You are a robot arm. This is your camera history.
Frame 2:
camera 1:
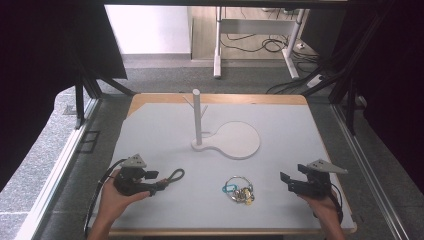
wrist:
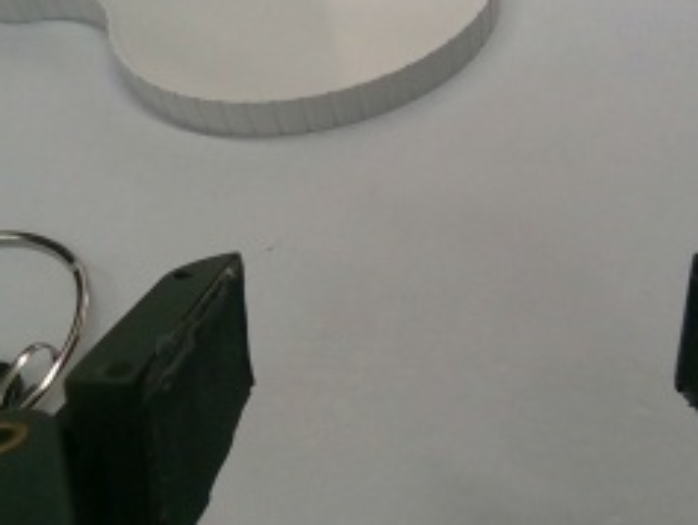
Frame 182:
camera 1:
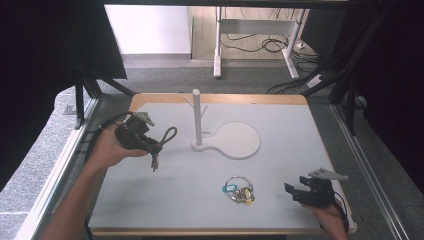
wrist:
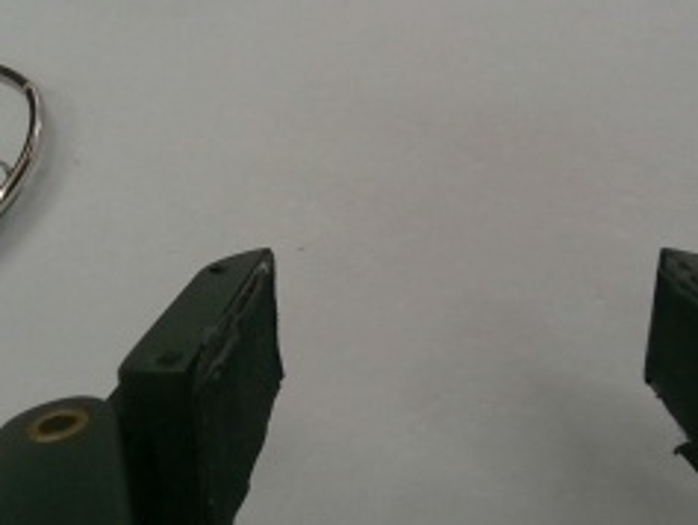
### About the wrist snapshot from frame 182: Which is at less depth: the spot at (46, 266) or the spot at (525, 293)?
the spot at (525, 293)

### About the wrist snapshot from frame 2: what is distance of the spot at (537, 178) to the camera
20.5 cm

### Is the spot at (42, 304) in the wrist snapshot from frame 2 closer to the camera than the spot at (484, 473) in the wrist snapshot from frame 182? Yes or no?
no

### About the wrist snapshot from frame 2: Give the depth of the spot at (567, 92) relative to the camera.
22.7 cm

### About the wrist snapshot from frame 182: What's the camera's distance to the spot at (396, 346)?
14.0 cm

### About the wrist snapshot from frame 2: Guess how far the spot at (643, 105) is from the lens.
21.7 cm

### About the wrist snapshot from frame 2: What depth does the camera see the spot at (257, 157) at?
23.4 cm

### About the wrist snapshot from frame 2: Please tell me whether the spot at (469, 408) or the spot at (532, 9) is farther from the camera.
the spot at (532, 9)

